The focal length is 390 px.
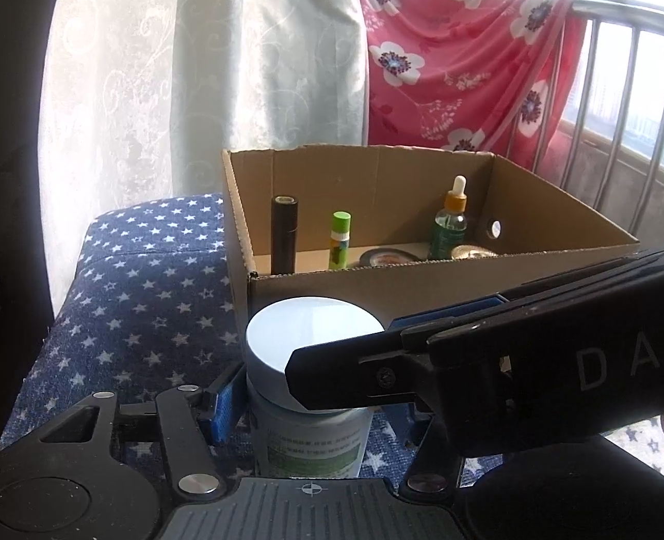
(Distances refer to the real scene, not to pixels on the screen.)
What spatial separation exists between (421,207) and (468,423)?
0.368 metres

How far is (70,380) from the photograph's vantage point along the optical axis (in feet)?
0.718

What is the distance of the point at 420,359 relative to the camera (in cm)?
8.1

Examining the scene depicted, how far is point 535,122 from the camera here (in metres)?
1.154

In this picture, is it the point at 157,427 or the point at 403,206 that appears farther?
the point at 403,206

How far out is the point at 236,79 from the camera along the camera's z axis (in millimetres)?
811

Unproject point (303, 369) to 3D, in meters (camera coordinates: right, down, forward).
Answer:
(-0.008, 0.027, 0.104)

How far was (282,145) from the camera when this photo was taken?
3.503ft

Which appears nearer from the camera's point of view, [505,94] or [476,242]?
[476,242]

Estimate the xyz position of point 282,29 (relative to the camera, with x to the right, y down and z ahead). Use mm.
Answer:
(-124, -645, 889)

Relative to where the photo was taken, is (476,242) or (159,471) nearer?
(159,471)

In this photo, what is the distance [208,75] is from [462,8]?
1.080 metres

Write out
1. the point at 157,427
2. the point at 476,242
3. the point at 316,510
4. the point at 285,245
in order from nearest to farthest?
the point at 316,510
the point at 157,427
the point at 285,245
the point at 476,242

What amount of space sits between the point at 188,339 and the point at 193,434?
0.208m

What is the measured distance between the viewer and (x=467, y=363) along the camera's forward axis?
0.062 meters

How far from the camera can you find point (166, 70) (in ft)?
1.635

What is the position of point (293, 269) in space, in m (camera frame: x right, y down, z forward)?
(-0.034, -0.001, 0.340)

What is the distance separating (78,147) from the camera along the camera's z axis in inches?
13.41

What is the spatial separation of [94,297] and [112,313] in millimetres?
36

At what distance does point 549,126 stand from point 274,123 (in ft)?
2.968

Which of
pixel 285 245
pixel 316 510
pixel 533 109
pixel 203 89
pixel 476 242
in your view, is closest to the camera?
pixel 316 510

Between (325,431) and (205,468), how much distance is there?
0.193 ft

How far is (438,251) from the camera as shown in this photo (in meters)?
0.375
